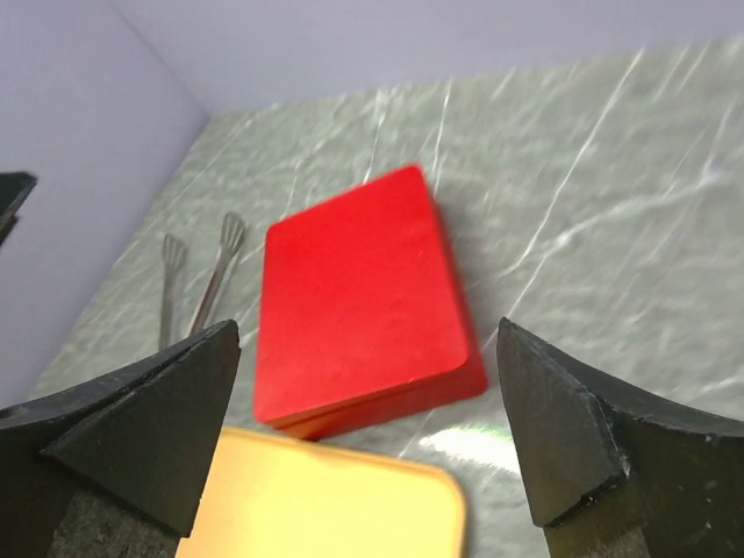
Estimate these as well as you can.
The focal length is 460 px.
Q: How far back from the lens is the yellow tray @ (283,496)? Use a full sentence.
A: From where the picture was taken, the yellow tray @ (283,496) is about 17.0 in away.
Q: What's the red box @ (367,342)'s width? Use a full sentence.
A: In reality, the red box @ (367,342) is 7.9 in wide.
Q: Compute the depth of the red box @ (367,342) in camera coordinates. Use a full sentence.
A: Seen from the camera, the red box @ (367,342) lies at a depth of 15.6 in.
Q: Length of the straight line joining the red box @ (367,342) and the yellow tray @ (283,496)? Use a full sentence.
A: The direct distance between the red box @ (367,342) and the yellow tray @ (283,496) works out to 6.9 in.
